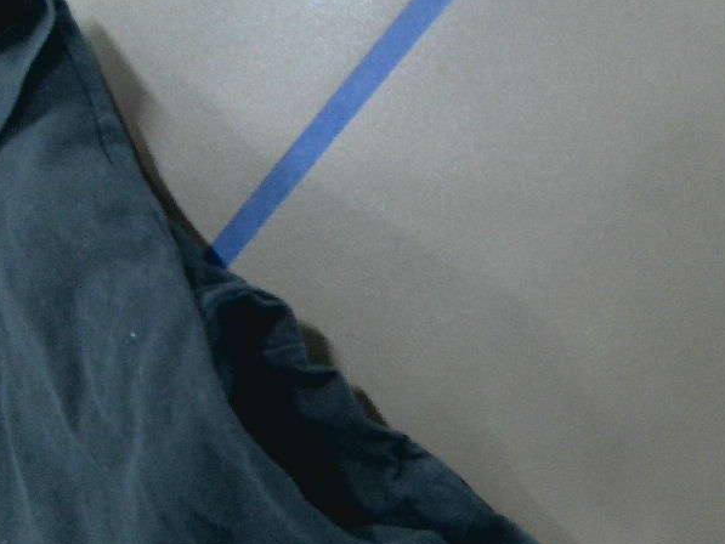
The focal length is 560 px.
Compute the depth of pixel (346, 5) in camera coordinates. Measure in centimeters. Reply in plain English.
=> Pixel (346, 5) sits 18.1 cm from the camera.
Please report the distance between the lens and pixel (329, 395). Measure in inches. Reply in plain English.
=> Measured from the camera, pixel (329, 395) is 6.4 in away.
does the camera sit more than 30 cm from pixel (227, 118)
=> No
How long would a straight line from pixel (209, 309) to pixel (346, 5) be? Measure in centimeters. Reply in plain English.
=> Pixel (209, 309) and pixel (346, 5) are 10.6 cm apart.
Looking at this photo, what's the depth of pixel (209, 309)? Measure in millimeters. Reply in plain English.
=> Pixel (209, 309) appears at a camera distance of 155 mm.
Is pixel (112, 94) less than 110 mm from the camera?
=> No
